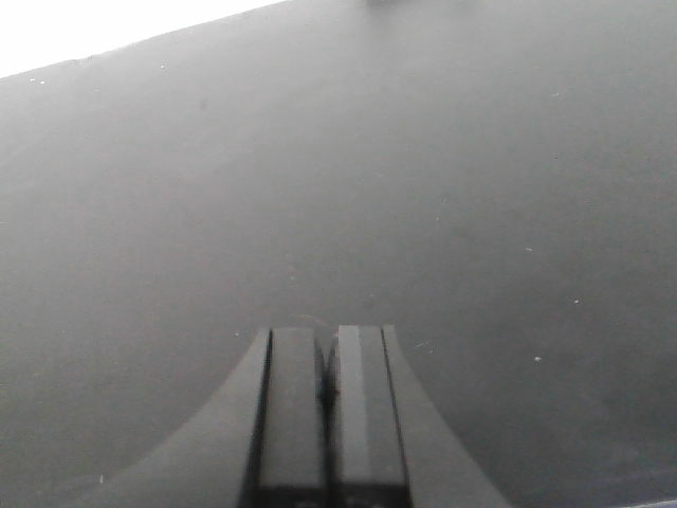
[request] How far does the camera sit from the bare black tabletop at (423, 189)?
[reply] 342 millimeters, roughly.
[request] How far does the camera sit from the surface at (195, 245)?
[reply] 354 millimeters, roughly.
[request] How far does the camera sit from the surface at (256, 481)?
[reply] 74 millimeters, roughly.
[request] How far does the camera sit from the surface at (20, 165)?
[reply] 534 millimeters, roughly.
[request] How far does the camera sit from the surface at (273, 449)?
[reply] 80 millimeters, roughly.
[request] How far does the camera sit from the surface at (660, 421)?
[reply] 194 millimeters, roughly.
